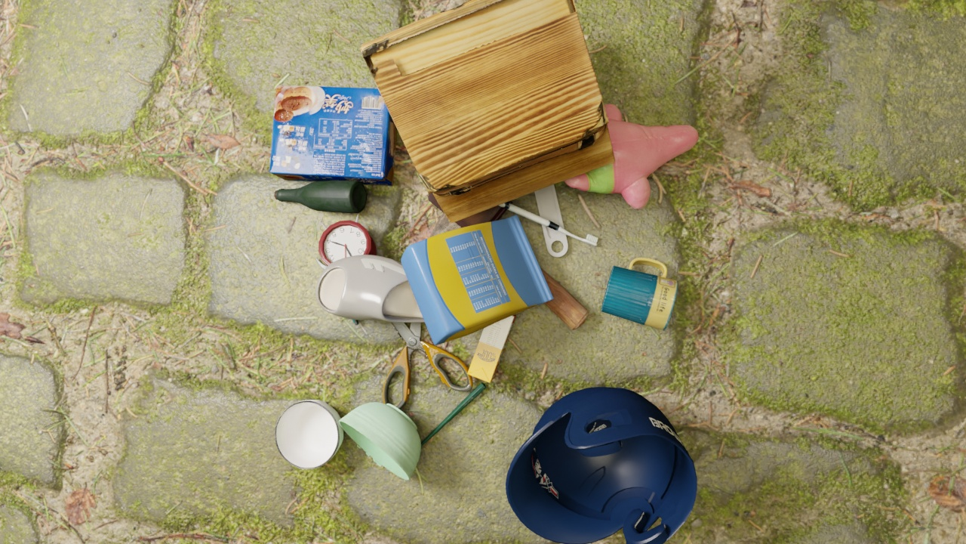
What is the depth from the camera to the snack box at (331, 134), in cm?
120.0
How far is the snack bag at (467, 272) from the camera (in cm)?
109.7
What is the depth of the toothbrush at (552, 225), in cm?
114.9
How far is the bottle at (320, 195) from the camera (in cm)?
120.5
